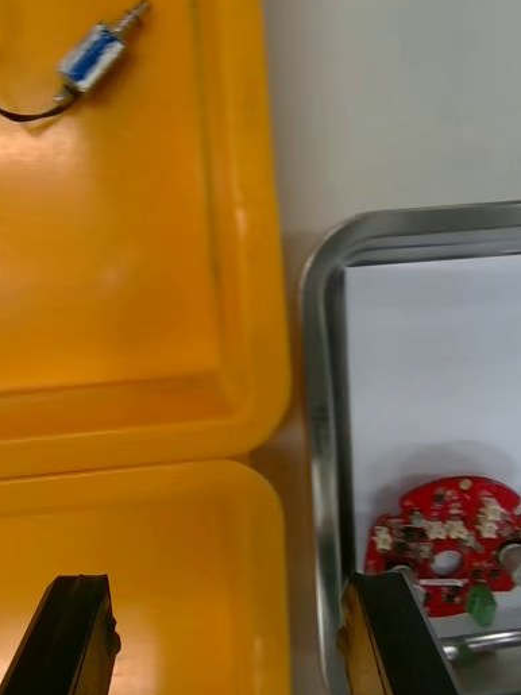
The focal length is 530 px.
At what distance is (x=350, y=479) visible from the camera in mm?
279

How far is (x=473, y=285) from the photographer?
274 mm

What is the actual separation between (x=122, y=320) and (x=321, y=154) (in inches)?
4.95

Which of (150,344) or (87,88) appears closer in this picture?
(87,88)

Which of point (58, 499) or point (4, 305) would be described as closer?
point (58, 499)

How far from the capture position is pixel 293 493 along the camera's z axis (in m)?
0.28

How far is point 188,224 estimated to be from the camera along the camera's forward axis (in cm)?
25.2

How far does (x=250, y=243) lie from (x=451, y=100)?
0.482 feet

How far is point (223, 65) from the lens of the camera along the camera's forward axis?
0.18m

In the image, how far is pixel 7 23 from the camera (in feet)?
0.75

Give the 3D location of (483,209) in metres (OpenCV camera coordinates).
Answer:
(0.100, -0.062, 0.242)

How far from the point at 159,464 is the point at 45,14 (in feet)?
0.67

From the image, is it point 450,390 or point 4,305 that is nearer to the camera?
point 4,305

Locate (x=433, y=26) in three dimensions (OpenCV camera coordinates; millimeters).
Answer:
(84, -155, 256)

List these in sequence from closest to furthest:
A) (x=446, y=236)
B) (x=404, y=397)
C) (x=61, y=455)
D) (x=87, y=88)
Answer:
(x=61, y=455)
(x=87, y=88)
(x=446, y=236)
(x=404, y=397)

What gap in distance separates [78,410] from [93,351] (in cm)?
4.1

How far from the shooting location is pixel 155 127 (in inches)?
9.59

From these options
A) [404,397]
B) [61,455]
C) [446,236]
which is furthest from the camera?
[404,397]

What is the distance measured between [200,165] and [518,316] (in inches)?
7.07

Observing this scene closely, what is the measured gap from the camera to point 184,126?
245 millimetres

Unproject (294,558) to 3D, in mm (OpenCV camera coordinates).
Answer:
(18, 111, 281)

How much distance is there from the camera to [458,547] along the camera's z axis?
0.929 feet
